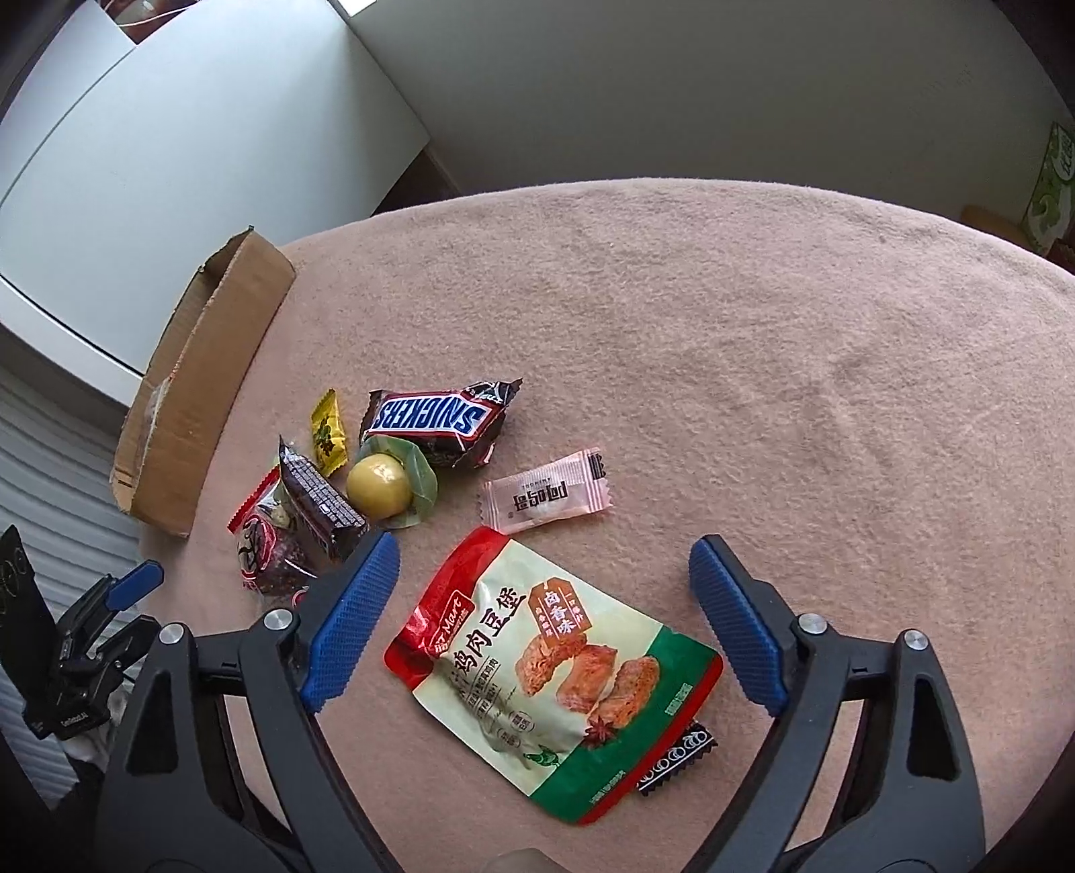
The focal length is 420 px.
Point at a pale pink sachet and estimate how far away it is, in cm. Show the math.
Position in the image: (545, 501)
Opposite edges: (537, 468), (551, 521)
Span in pixels = √((551 − 537)² + (521 − 468)²) = 55 px
Physical span ≈ 1.9 cm
Depth = focal length × physical span / span in pixels = 420 × 1.9 / 55 = 14.5 cm
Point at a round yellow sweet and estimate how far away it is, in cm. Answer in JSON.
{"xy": [380, 485], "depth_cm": 15.2}
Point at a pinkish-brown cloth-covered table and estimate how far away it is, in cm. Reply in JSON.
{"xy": [740, 336], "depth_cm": 13.8}
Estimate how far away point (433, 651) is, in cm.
12.1
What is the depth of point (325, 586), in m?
0.082
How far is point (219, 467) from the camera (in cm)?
24.3
